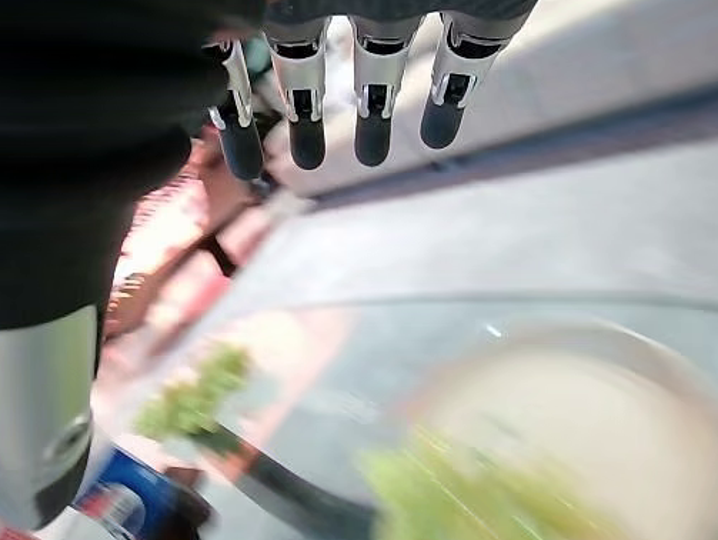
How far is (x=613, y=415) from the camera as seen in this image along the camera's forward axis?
27.0 centimetres

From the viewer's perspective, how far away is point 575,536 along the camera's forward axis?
7.54 inches

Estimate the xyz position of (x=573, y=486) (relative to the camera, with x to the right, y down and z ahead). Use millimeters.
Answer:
(115, 117, 252)

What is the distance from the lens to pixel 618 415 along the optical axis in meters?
0.27

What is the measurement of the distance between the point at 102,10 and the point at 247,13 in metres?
0.02

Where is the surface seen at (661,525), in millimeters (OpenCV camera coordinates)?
(141, 119, 220)

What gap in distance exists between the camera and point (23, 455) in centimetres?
9.7

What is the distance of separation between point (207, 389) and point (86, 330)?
55.1 cm

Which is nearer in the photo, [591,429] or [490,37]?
[490,37]

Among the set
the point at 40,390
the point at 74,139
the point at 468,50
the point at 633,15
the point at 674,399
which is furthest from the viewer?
the point at 633,15

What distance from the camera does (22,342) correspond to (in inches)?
2.74

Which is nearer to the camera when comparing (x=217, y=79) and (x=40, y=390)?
(x=217, y=79)

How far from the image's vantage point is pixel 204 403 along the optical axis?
0.58 m

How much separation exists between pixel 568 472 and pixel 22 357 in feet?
0.89

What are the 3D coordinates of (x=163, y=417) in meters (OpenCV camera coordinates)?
(-0.269, 0.204, 0.618)

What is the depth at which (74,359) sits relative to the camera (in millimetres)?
92

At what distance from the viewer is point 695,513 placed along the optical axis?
217mm

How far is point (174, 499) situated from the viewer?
40.3 centimetres

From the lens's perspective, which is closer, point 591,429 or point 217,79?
point 217,79

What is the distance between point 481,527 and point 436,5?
186mm

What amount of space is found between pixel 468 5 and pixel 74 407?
4.78 inches

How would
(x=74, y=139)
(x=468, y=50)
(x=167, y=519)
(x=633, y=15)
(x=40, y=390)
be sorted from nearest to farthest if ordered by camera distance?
(x=74, y=139) < (x=40, y=390) < (x=468, y=50) < (x=167, y=519) < (x=633, y=15)

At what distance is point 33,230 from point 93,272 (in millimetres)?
15
